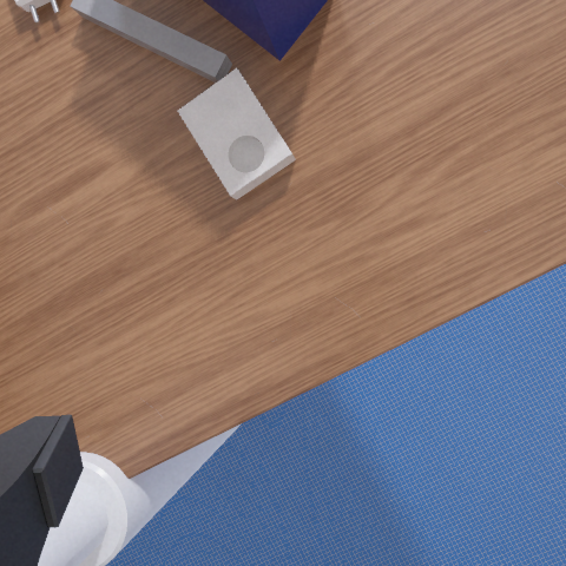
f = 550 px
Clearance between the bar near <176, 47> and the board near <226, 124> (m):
0.004
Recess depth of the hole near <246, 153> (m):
0.010
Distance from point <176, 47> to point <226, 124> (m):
0.073
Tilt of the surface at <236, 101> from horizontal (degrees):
0
